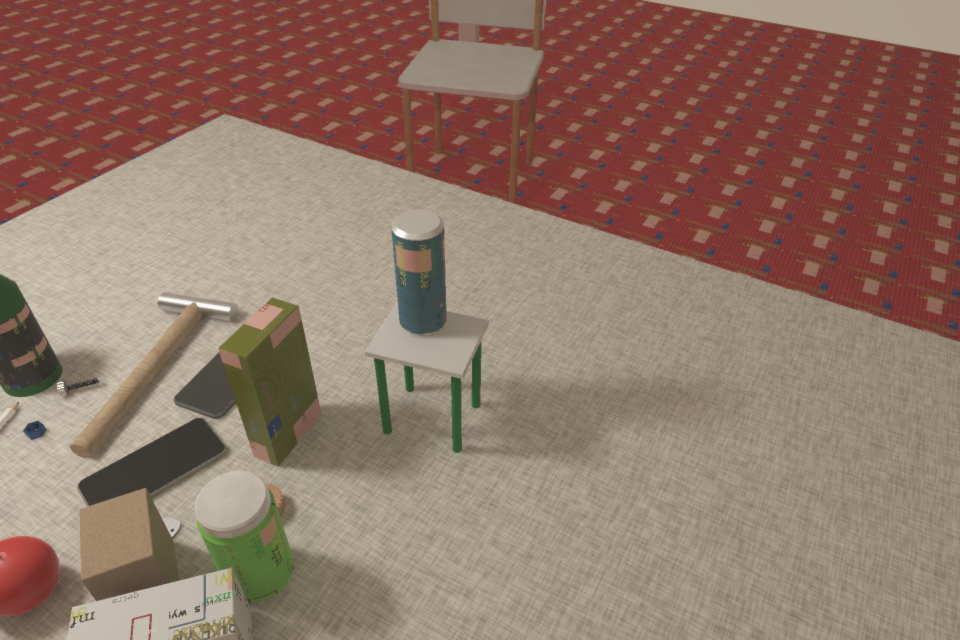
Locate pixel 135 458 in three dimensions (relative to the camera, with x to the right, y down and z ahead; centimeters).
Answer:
(-39.6, 15.9, 78.9)

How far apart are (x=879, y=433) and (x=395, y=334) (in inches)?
23.66

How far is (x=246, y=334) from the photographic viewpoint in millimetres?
701

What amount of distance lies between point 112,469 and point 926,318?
87.56 inches

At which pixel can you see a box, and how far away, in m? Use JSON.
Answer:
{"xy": [272, 380], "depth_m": 0.730}

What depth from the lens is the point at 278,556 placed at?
0.647 meters

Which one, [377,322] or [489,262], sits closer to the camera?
[377,322]

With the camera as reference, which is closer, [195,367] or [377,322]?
[195,367]

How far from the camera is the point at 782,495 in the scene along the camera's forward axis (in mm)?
771

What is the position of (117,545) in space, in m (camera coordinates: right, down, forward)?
(-0.323, 0.201, 0.611)

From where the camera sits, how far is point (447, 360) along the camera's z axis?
72.9cm

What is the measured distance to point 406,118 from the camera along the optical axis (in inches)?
92.80

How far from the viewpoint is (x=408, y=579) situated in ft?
2.266

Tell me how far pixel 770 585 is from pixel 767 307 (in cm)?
45.6

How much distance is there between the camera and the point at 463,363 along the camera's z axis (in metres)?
0.726

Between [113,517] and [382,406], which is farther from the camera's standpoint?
[382,406]

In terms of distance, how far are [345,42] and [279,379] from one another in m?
3.517

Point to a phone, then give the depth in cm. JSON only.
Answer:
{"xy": [156, 464], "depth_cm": 78.3}

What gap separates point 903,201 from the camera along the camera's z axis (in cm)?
261.4
